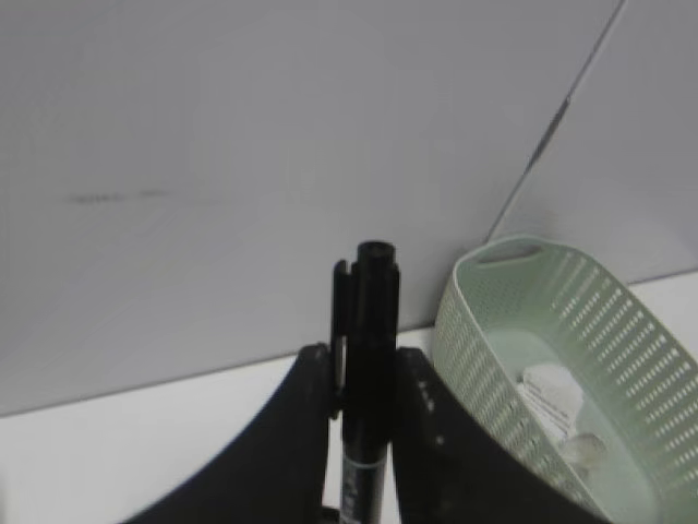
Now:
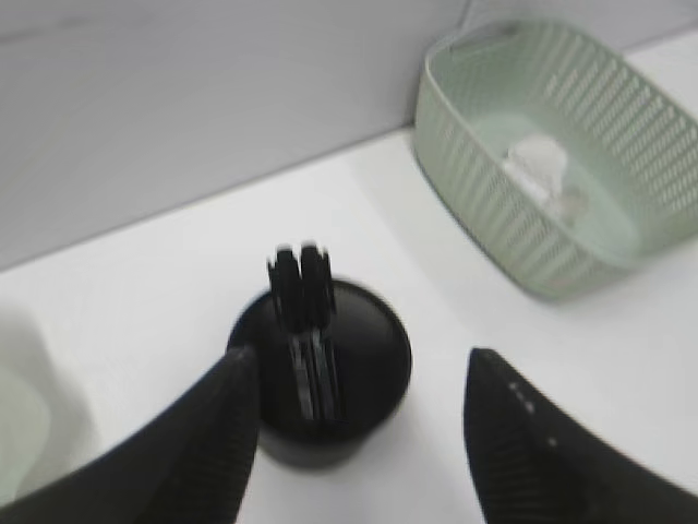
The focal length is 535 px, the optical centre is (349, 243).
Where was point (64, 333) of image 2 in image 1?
[31, 497]
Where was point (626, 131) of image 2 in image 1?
[641, 380]
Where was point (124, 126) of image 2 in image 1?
[164, 293]
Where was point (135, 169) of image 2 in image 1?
[159, 333]
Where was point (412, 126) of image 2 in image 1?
[432, 327]
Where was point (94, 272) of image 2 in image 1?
[82, 431]
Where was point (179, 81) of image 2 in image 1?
[228, 261]
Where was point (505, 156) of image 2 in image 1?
[520, 380]
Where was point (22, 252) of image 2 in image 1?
[16, 397]
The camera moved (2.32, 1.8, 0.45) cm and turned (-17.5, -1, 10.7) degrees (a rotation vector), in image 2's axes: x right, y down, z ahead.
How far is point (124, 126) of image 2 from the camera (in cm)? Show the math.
In image 1: (164, 293)
Lens distortion: small
With the camera's turn undone = (164, 293) rotated by (17.5, 1, -10.7) degrees = (170, 162)
Disparity in x = 170 - 124 = 46 px
Pixels from centre = 170 - 349 = -179 px
Depth = (focal length · move right - pixels from centre · move ahead) / disparity = (535 · 2.32 - (-179) · 0.45) / 46 = (1241.2 - (-80.55)) / 46 = 1321.75 / 46 = 28.7 cm
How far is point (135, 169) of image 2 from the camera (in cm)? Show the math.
In image 1: (159, 333)
Lens distortion: small
With the camera's turn undone = (159, 333) rotated by (17.5, 1, -10.7) degrees = (176, 202)
Disparity in x = 176 - 135 = 41 px
Pixels from centre = 176 - 349 = -173 px
Depth = (focal length · move right - pixels from centre · move ahead) / disparity = (535 · 2.32 - (-173) · 0.45) / 41 = (1241.2 - (-77.85)) / 41 = 1319.05 / 41 = 32.2 cm
